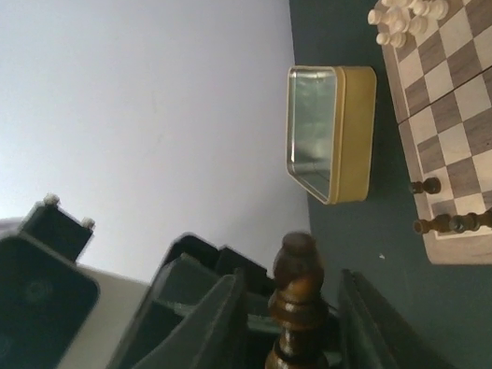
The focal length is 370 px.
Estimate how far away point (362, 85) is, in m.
0.453
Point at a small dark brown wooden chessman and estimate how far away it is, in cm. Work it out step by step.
Pixel: (297, 361)
Edges: (269, 310), (327, 310)
Apparent span = 327 - 269 = 58 px
Actual span: about 1.4 cm
Distance = focal length * actual span / apparent span = 370 * 1.4 / 58 = 8.9 cm
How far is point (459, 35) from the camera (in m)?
0.296
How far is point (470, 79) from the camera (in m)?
0.290
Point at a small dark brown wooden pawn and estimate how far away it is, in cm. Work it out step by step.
Pixel: (429, 186)
Edges: (410, 185), (441, 185)
Apparent span = 441 - 410 = 31 px
Actual span: about 2.9 cm
Distance = focal length * actual span / apparent span = 370 * 2.9 / 31 = 34.6 cm
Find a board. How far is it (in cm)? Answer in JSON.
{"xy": [487, 92], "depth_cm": 27.4}
